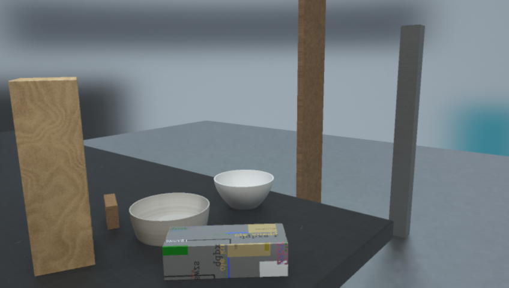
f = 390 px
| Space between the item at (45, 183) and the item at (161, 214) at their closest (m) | 0.047 |
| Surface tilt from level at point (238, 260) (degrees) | 90 |
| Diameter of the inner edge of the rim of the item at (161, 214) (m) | 0.104 |
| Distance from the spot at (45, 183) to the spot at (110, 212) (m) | 0.139 |
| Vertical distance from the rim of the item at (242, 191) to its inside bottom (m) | 0.042 |
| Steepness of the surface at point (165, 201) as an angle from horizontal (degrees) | 82 |
